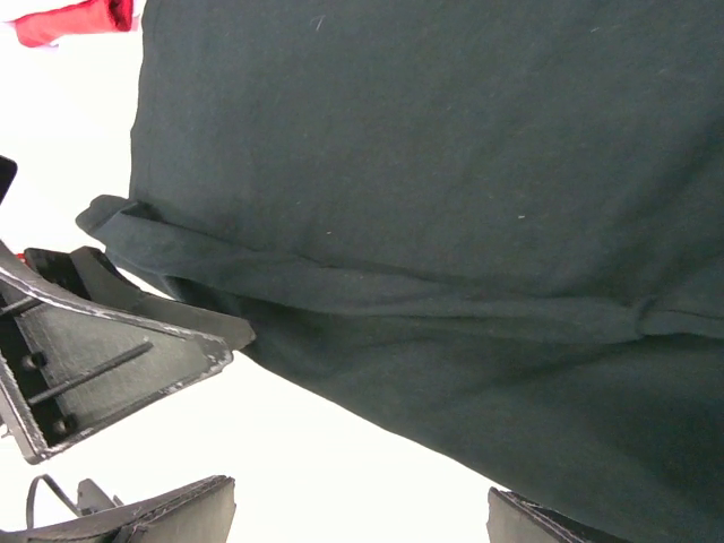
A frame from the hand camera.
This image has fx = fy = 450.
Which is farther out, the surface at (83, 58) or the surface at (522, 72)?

The surface at (83, 58) is the more distant one.

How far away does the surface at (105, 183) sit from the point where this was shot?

16.3 inches.

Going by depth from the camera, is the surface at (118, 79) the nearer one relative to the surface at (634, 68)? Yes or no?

no

